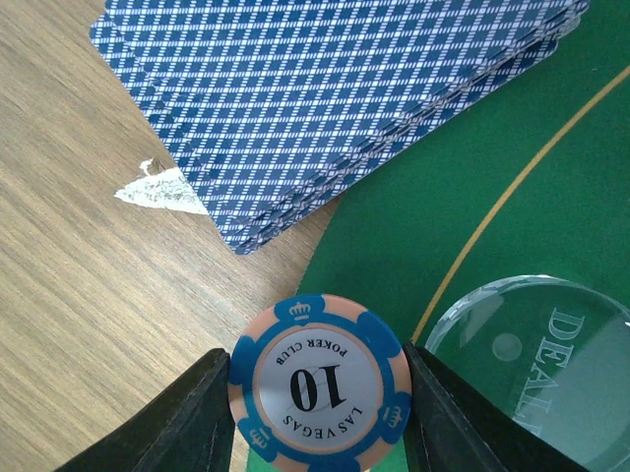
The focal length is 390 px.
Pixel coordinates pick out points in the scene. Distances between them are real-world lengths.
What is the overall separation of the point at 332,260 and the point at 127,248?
6.4cm

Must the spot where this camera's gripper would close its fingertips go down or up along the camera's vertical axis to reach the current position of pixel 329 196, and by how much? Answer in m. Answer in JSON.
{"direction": "up", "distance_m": 0.042}

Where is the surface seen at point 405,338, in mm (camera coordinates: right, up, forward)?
(25, -29, 110)

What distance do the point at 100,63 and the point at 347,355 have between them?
0.109 m

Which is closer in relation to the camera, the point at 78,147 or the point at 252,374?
the point at 252,374

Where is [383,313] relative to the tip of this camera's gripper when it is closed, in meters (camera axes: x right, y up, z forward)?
(0.019, 0.011, 0.014)

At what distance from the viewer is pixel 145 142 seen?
11.4 cm

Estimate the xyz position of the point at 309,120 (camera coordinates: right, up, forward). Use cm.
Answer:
(-0.2, 2.5, 8.4)

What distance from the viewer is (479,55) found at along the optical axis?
0.076 m

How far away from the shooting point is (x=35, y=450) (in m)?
0.130

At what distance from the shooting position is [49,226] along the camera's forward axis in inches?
4.76

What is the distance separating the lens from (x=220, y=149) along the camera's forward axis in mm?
88

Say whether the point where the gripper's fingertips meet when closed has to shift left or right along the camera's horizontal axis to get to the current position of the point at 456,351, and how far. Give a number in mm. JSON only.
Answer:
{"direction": "right", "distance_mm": 39}

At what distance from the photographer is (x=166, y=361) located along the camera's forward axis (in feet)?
0.397

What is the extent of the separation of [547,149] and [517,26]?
38mm

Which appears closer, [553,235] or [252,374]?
[252,374]

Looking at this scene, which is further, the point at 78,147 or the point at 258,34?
the point at 78,147

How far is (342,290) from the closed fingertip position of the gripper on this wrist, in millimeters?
24

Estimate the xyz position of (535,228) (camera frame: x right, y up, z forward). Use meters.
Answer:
(0.059, 0.002, 0.103)

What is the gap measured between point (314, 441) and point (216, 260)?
5.9 centimetres

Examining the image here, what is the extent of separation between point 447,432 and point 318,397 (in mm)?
31

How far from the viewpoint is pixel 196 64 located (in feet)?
0.289

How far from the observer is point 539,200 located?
0.102 metres

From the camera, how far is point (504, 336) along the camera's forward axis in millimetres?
106

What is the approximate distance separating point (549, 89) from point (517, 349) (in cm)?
7.0
